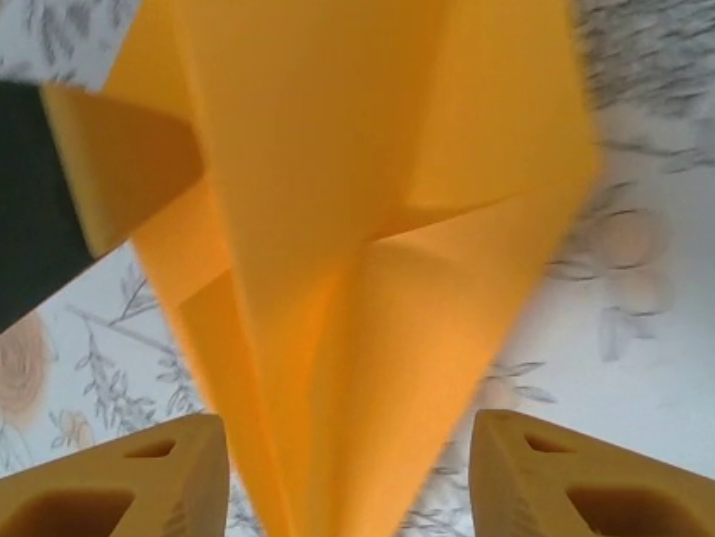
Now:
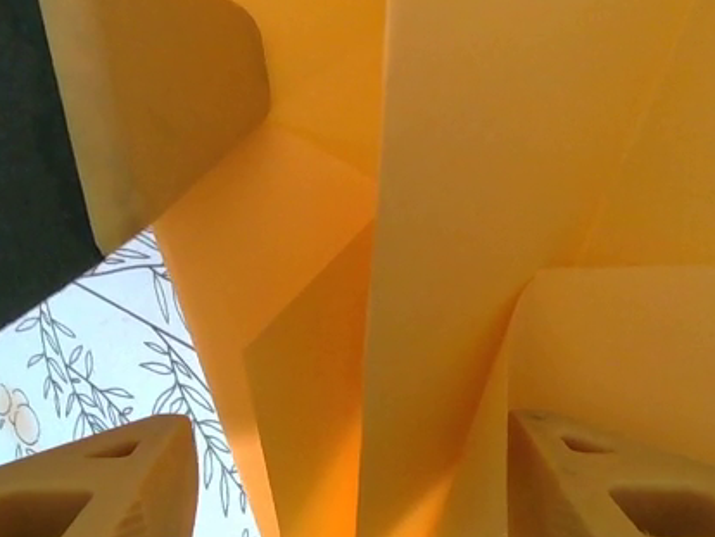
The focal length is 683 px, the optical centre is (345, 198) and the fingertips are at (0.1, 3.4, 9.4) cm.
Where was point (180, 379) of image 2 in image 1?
[182, 383]
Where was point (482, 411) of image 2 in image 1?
[356, 369]
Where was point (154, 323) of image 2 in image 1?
[163, 345]
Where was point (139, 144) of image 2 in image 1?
[110, 202]
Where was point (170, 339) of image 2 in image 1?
[174, 355]
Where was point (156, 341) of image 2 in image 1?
[165, 358]
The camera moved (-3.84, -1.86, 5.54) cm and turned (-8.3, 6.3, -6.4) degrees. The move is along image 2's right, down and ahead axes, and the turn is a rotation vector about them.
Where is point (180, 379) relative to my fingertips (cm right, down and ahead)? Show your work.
In image 1: (182, 383)
Lens distortion: small
Without the rotation = (182, 383) rotated by (8.3, -6.3, 6.4) degrees = (91, 261)
Parallax in y = 261 - 379 = -118 px
Pixels from centre = 261 - 198 = 63 px
Depth = (focal length · move down - pixels from centre · move ahead) / parallax = (683 · (-1.86) - 63 · 5.54) / (-118) = (-1270.38 - 349.02) / (-118) = -1619.4 / (-118) = 13.7 cm
Right of the camera = (x - centre x) · depth / focal length = (180 - 345) · 13.7 / 683 = -3.3 cm
Down from the camera = (y - centre y) · depth / focal length = (379 - 198) · 13.7 / 683 = 3.6 cm
Offset = (right, down, depth) - fingertips = (-3.3, 3.6, 13.7) - (0.1, 3.4, 9.4) = (-3.4, 0.2, 4.3) cm
Between the fingers? no
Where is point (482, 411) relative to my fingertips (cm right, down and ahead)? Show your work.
In image 1: (356, 369)
Lens distortion: small
Without the rotation = (356, 369) rotated by (8.3, -6.3, 6.4) degrees = (268, 264)
Parallax in x = 268 - 482 = -214 px
Pixels from centre = 268 - 345 = -77 px
Depth = (focal length · move right - pixels from centre · move ahead) / parallax = (683 · (-3.84) - (-77) · 5.54) / (-214) = (-2622.72 - (-426.58)) / (-214) = -2196.14 / (-214) = 10.3 cm
Right of the camera = (x - centre x) · depth / focal length = (482 - 345) · 10.3 / 683 = 2.1 cm
Down from the camera = (y - centre y) · depth / focal length = (411 - 198) · 10.3 / 683 = 3.2 cm
Offset = (right, down, depth) - fingertips = (2.1, 3.2, 10.3) - (0.1, 3.4, 9.4) = (2.0, -0.2, 0.9) cm
Between the fingers? maybe
